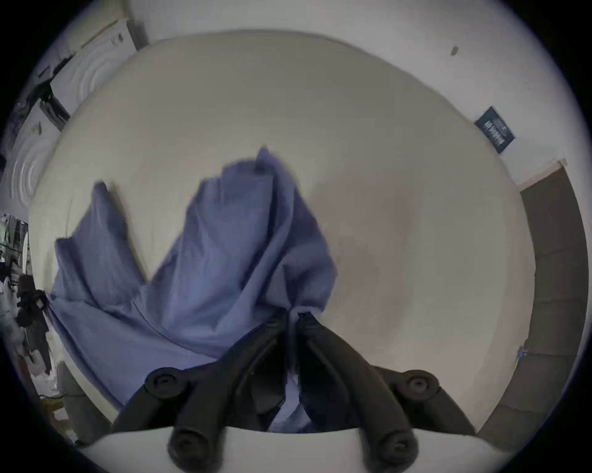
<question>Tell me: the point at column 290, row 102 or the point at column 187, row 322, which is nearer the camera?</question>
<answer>The point at column 187, row 322, by the look of it.</answer>
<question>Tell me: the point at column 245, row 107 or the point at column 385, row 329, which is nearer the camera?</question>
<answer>The point at column 385, row 329, by the look of it.</answer>
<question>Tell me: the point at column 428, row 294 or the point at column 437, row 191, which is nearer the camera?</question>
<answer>The point at column 428, row 294, by the look of it.</answer>
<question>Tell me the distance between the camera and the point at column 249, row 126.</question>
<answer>I'd say 19.3cm.</answer>
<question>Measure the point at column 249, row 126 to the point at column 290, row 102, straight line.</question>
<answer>Just about 7.7cm.</answer>
